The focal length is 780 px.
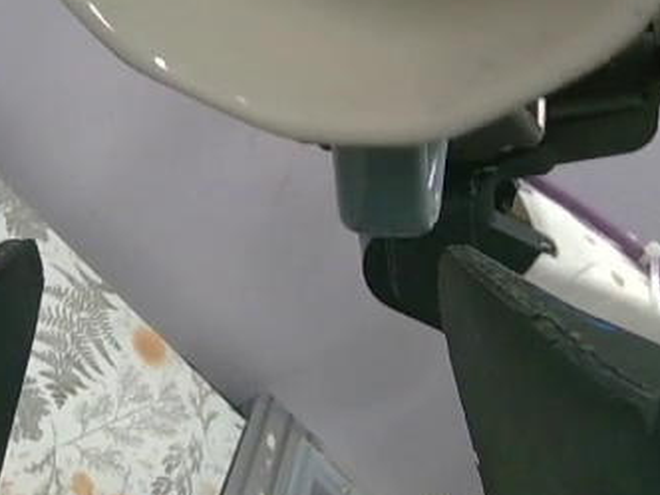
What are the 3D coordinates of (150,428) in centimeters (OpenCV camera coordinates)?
(-15.5, 15.3, 67.1)

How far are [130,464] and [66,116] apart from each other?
0.32 m

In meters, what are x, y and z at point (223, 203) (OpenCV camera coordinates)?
(-0.101, -0.042, 0.734)

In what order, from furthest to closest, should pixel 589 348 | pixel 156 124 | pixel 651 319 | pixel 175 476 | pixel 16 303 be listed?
pixel 156 124
pixel 175 476
pixel 651 319
pixel 16 303
pixel 589 348

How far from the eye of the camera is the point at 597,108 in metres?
0.30

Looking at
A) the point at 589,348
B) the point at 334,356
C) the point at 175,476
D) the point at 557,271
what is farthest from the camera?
the point at 334,356

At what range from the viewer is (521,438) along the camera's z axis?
112mm

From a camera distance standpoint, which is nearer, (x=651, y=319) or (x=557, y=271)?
(x=557, y=271)

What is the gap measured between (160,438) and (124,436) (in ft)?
0.13

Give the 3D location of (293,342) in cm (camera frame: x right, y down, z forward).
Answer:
(-3.9, 9.4, 79.6)

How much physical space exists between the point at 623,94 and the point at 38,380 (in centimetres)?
48.4

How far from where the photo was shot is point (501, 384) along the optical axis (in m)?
0.12

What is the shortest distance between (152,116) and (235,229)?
13.4cm

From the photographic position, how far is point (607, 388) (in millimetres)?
86

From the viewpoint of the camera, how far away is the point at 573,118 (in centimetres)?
30.7

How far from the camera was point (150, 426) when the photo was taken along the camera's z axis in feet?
2.21

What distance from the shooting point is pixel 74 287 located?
0.70 metres

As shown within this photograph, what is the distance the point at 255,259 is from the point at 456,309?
622 millimetres

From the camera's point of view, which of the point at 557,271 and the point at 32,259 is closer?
the point at 32,259

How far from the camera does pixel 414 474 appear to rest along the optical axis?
85.5 cm

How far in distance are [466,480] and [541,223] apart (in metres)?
0.56

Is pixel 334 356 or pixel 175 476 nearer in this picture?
pixel 175 476

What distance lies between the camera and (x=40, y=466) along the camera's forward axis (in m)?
0.56
